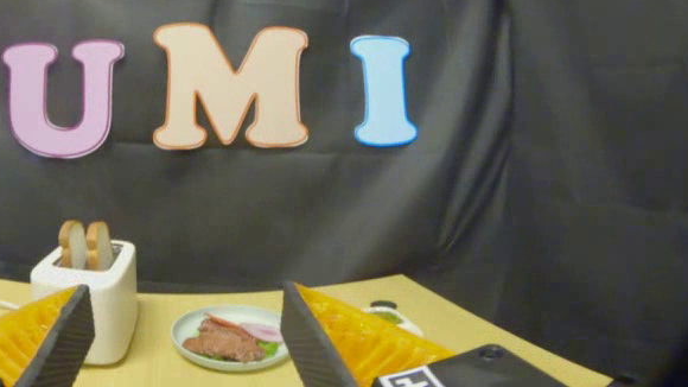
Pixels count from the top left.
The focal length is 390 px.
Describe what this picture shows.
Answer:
A robot gripper with orange-lined fingers faces a light wooden table holding a white toaster with bread and a plate of food, with colourful letters on a black cloth behind.
Which has the lower depth value, pixel (43, 23) or pixel (400, 35)?
Answer:
pixel (43, 23)
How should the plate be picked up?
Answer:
By the rim, keeping it level.
What's the distance from my viewpoint to pixel (109, 57) in centimeters? Just the number.
Answer:
65.9
How far is pixel (471, 40) beyond pixel (122, 27) as seen from the camera in centimeters? Just the number.
Answer:
28.5
Compare the depth of pixel (419, 215) and the white toaster at (113, 309). Which is farther?
Answer:
pixel (419, 215)
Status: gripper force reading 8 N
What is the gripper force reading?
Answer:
The gripper force reading is 8 N.
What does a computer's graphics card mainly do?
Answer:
Renders images for the display.
